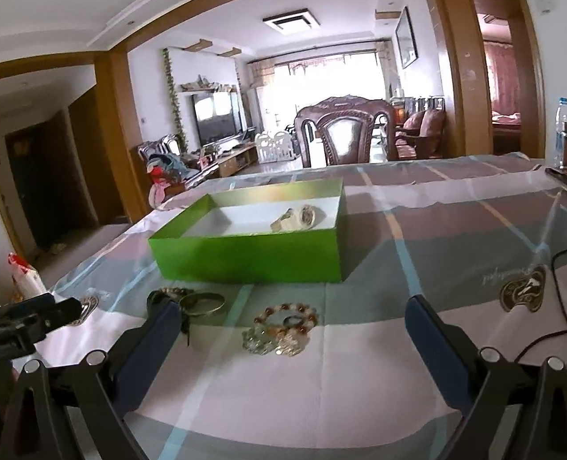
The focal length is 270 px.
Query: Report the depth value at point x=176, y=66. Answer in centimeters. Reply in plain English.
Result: The z-distance from the camera to point x=176, y=66 is 351.7 centimeters.
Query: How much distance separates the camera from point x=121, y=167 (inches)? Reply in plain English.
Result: The z-distance from the camera to point x=121, y=167 is 115.4 inches.
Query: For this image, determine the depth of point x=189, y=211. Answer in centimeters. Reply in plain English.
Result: The range from the camera to point x=189, y=211 is 47.6 centimeters.
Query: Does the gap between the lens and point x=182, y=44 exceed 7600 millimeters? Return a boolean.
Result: False
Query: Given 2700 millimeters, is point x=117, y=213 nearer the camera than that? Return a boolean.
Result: False
